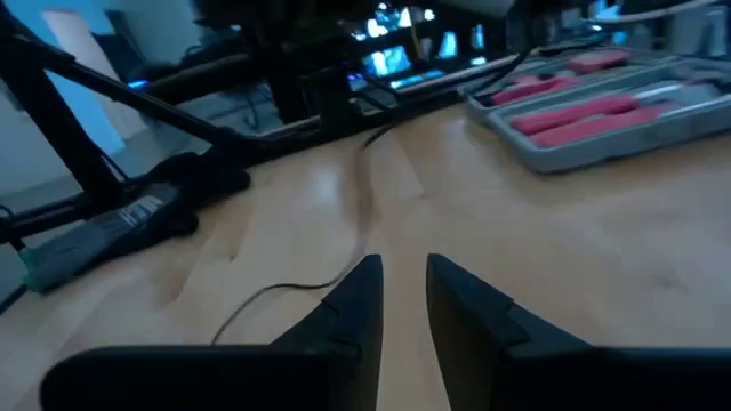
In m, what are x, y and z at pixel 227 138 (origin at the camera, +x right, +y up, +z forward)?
(-0.200, 0.097, 0.528)

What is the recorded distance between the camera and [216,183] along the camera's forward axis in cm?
45.8

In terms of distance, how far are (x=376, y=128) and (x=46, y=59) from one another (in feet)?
1.390

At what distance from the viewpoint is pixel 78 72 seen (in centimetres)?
47.1

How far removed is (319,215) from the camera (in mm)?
351

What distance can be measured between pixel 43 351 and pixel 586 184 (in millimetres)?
430

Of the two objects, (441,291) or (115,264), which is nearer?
(441,291)

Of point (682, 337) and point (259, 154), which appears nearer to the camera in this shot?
point (682, 337)

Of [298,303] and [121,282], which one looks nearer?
[298,303]

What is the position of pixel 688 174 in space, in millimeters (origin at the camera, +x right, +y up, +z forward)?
(218, 22, 251)

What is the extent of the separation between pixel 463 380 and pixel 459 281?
21 millimetres

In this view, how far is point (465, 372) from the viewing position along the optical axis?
0.245 ft

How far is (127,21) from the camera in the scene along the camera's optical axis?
3.251 metres

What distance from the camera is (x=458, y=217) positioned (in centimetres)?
28.3

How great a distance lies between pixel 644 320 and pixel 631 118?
0.607 feet

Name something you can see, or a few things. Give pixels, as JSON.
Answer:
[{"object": "cord", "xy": [284, 285]}]

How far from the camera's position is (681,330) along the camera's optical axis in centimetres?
16.1

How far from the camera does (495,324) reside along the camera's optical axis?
0.212 ft
